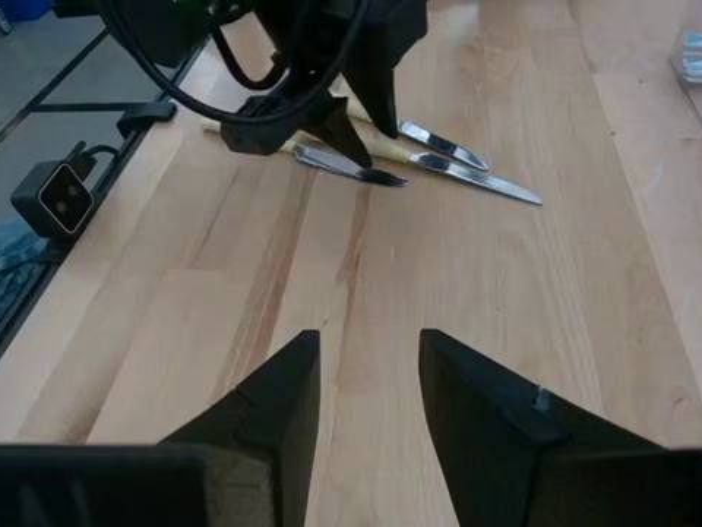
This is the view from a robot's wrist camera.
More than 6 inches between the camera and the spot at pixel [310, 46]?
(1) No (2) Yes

2

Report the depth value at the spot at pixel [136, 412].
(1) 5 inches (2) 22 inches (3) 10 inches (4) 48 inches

3

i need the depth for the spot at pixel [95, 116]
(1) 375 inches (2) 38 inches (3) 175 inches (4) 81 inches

4

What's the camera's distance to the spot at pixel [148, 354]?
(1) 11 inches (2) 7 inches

1

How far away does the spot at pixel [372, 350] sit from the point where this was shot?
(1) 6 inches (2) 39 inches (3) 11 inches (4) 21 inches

3

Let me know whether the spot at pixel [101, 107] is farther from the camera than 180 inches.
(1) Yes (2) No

2

